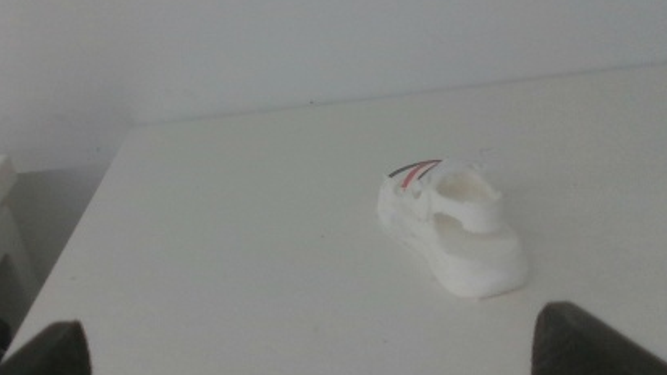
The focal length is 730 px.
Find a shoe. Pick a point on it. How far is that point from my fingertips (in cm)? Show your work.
Where the fingertips would meet: at (324, 358), depth ~ 11.9 cm
Shoe: at (440, 204), depth ~ 38.1 cm
Ahead = object depth - fingertip depth = 38.1 - 11.9 = 26.2 cm
Right of the fingertips ~ 6.8 cm
Down from the fingertips ~ -1.7 cm
Total distance = sqrt(ahead**2 + right**2 + down**2) = sqrt(26.2**2 + 6.8**2 + (-1.7)**2) = 27.1 cm
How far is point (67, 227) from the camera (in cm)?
74.0
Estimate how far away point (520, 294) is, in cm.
38.1
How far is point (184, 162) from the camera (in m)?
0.598
